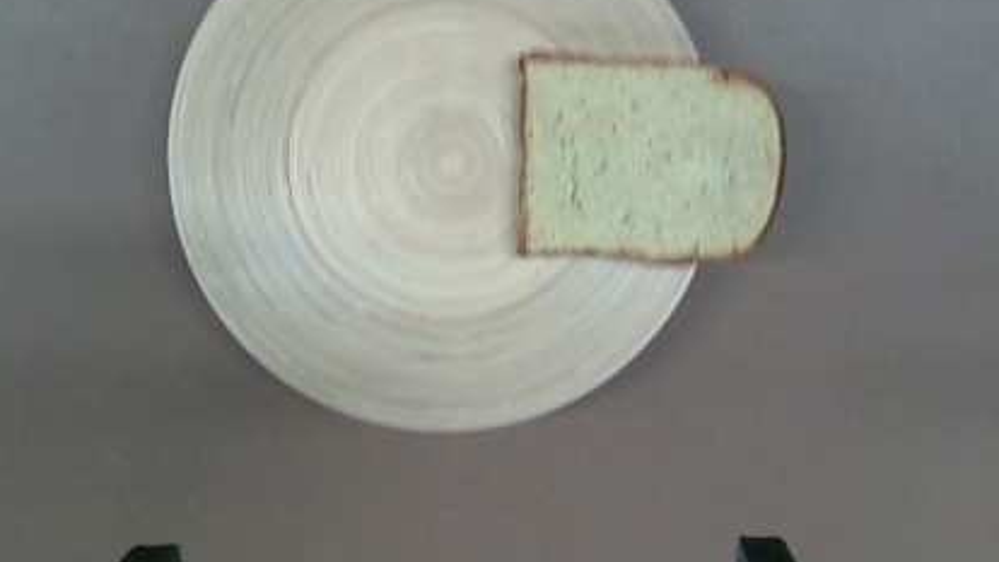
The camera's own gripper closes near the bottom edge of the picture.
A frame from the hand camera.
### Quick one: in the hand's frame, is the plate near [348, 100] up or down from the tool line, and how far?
It's 9.0 centimetres up.

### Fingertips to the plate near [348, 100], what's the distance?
Around 40.0 centimetres to the plate near [348, 100].

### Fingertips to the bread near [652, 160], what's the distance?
Around 35.5 centimetres to the bread near [652, 160].

